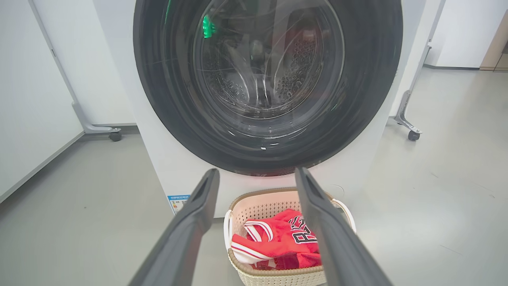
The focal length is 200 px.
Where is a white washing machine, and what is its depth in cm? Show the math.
Location: (256, 76)
Opposite edges: (132, 108), (389, 108)
Apparent size = 389 − 132 = 257 px
Physical size ≈ 54.9 cm
Depth = focal length × physical size ÷ apparent size = 200 × 54.9 ÷ 257 = 42.7 cm
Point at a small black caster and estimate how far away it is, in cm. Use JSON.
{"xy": [413, 136], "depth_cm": 99.4}
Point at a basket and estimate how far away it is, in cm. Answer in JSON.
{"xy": [256, 205], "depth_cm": 53.0}
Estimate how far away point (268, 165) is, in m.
0.451
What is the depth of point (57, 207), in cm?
64.2
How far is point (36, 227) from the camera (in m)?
0.571
